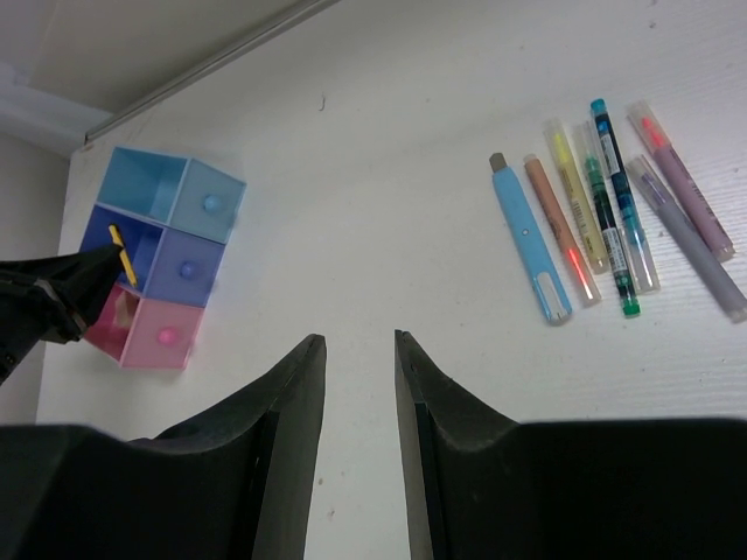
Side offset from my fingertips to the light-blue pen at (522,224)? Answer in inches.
Roughly 4.5 in to the right for the light-blue pen at (522,224).
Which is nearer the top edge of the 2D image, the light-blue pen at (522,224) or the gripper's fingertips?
The light-blue pen at (522,224) is closer to the top edge than the gripper's fingertips.
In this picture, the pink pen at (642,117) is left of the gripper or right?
I'm going with right.
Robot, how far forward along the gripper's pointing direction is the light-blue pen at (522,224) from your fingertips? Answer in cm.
Approximately 16.9 cm.
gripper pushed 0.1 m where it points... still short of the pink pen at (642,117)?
Yes
